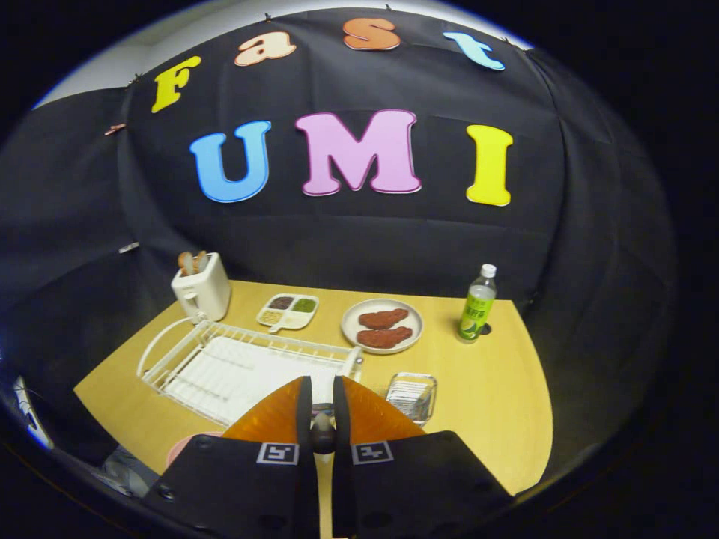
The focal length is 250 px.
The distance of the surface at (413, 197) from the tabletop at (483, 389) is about 61 centimetres.
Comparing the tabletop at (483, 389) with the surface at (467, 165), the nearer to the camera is the tabletop at (483, 389).
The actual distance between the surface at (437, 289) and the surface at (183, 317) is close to 87 centimetres.
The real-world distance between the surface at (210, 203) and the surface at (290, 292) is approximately 49 centimetres.
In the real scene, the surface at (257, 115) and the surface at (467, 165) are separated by 68 centimetres, point to point.
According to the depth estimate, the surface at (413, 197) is 69 centimetres from the camera.
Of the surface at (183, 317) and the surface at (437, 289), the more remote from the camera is the surface at (437, 289).
